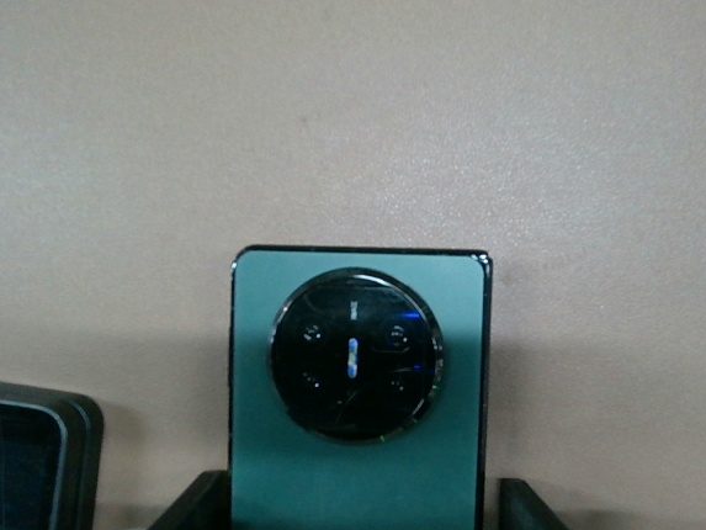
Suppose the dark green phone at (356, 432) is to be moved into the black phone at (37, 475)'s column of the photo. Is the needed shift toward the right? no
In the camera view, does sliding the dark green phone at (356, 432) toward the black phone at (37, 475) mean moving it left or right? left
